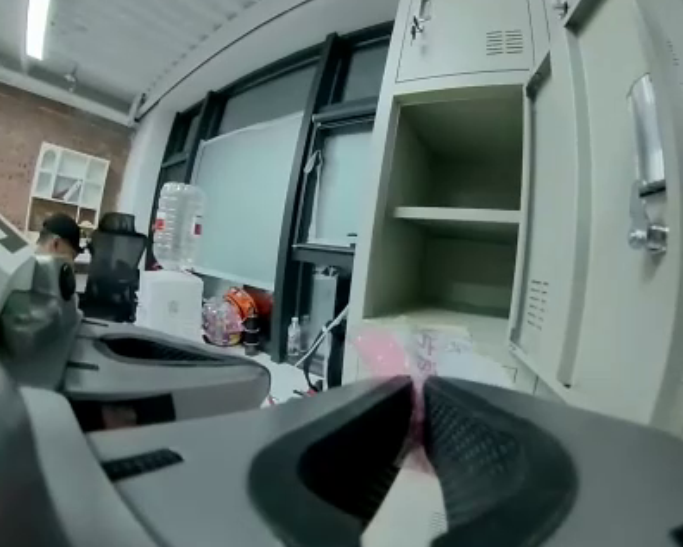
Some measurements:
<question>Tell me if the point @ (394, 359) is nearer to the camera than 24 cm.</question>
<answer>Yes.</answer>
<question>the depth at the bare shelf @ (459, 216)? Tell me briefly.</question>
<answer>Somewhere near 40.4 cm.</answer>
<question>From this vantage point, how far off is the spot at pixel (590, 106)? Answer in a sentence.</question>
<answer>I'd estimate 14.3 cm.</answer>
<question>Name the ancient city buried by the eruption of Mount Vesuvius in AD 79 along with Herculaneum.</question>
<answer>Pompeii</answer>
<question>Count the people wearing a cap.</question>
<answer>One person</answer>
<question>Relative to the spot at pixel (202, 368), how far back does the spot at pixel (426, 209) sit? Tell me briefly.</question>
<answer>Estimated 31.0 cm.</answer>
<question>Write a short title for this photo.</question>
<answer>Gripper at an Open Locker</answer>
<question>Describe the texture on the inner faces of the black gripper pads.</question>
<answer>They have a bumpy, grid-like texture.</answer>
